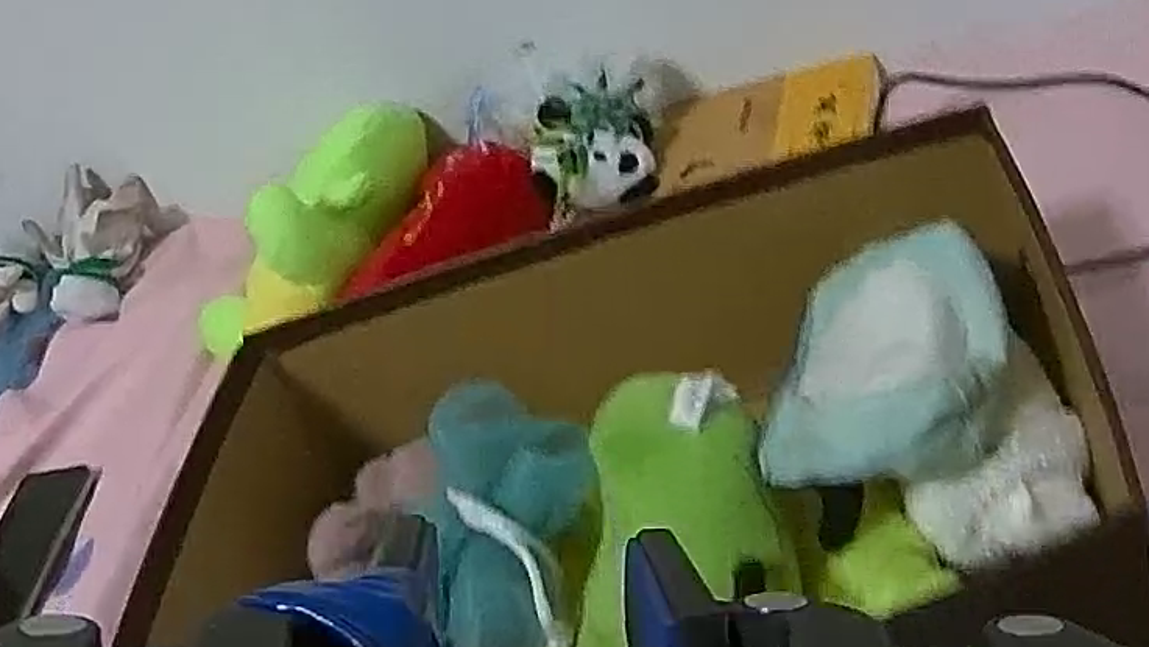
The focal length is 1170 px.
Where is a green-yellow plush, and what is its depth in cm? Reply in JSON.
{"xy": [312, 229], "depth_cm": 63.4}
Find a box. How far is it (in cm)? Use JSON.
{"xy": [702, 279], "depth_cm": 44.7}
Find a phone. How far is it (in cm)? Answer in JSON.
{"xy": [27, 554], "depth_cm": 63.2}
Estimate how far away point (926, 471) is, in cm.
32.9
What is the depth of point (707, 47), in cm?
67.2
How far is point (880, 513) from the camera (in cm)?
34.3
